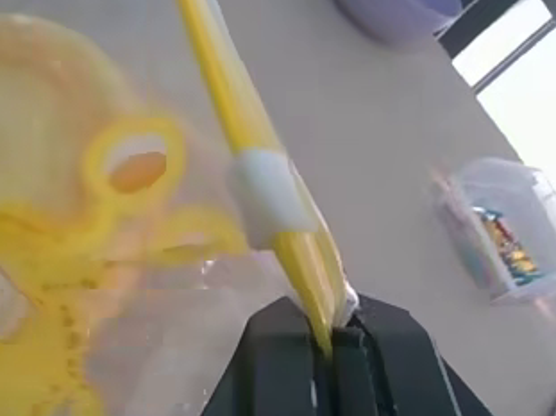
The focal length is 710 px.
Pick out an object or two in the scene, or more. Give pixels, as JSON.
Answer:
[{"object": "strip", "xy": [227, 100]}]

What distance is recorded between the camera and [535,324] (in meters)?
0.515

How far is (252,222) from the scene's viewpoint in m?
0.088

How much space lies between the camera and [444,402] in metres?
0.068

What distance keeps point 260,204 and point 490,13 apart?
0.879 metres

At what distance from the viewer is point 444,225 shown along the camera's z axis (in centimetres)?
51.0

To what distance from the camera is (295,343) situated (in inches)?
2.96

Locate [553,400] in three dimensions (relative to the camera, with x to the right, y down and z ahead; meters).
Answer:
(0.186, 0.131, 0.469)

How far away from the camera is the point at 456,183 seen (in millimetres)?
535

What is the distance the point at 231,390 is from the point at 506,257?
473mm

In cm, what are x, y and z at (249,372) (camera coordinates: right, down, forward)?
(-0.3, 1.7, 7.2)

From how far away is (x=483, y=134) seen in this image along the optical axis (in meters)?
0.679

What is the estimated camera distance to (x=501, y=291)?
471 millimetres
